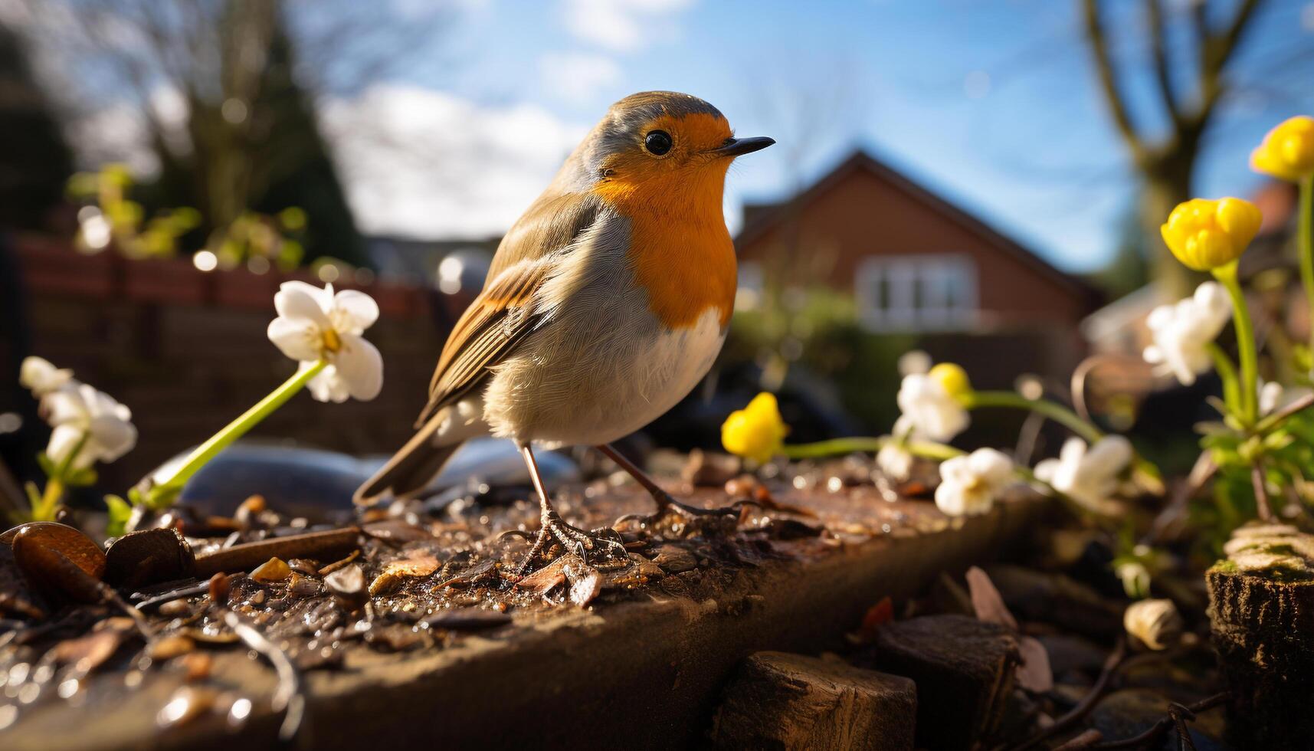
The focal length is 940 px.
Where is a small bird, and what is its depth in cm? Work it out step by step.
Location: (591, 304)
Edges: (402, 497), (718, 111)
Size in pixels = sqrt((718 - 402)^2 + (497 - 111)^2) = 499 px
True size: about 12.5 cm
Distance from the camera = focal length * true size / size in pixels = 940 * 12.5 / 499 = 23.5 cm
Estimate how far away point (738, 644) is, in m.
0.211
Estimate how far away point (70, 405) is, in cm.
25.2
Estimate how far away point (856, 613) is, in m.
0.253
